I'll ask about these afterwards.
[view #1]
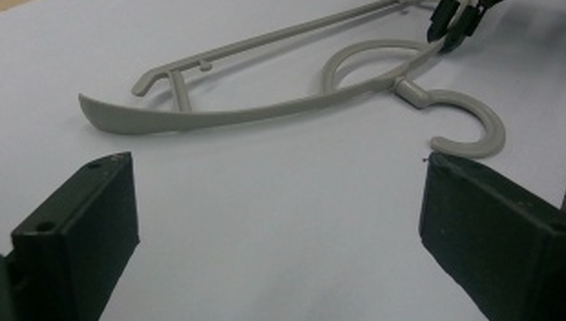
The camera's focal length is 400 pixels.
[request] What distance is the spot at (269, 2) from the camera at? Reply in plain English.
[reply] The distance between the lens and the spot at (269, 2) is 426 millimeters.
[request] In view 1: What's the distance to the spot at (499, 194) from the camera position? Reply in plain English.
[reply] The spot at (499, 194) has a depth from the camera of 80 millimeters.
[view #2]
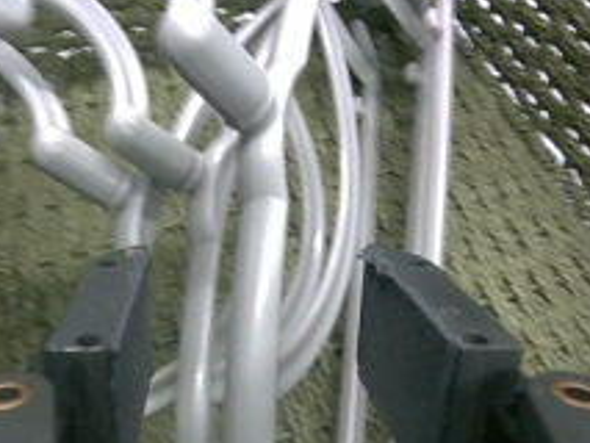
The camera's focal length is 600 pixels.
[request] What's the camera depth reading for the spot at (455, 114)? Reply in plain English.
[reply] The estimated depth of the spot at (455, 114) from the camera is 295 millimeters.
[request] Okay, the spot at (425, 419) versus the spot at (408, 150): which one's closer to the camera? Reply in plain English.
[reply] Measured from the camera, the closer of the spot at (425, 419) and the spot at (408, 150) is the spot at (425, 419).
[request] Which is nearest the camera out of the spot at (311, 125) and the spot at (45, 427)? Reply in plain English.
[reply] In the comparison between the spot at (311, 125) and the spot at (45, 427), the closer to the camera is the spot at (45, 427).
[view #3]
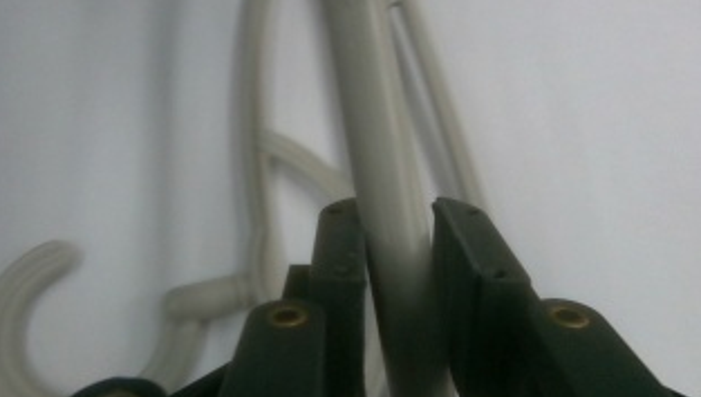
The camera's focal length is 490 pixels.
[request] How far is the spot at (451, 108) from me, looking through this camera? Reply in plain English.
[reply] The spot at (451, 108) lies at roughly 237 millimeters from the camera.
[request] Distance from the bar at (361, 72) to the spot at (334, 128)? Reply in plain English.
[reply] Straight-line distance, the spot at (334, 128) to the bar at (361, 72): 121 millimeters.
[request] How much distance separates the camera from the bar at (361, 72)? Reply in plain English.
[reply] The photo places the bar at (361, 72) at a depth of 94 millimeters.
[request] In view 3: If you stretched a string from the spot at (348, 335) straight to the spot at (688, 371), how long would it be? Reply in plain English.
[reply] Measured in 3D, the distance from the spot at (348, 335) to the spot at (688, 371) is 234 millimeters.
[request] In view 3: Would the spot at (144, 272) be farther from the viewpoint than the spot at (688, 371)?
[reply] No
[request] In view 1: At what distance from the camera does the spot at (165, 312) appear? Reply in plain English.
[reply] The spot at (165, 312) lies at roughly 180 millimeters from the camera.
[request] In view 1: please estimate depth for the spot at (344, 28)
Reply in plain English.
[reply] From where the picture was taken, the spot at (344, 28) is about 393 millimeters away.
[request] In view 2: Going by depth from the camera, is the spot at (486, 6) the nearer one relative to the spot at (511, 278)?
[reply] No
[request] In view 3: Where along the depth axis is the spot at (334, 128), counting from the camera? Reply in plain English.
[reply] The distance from the camera to the spot at (334, 128) is 215 millimeters.
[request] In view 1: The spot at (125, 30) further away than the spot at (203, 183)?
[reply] Yes
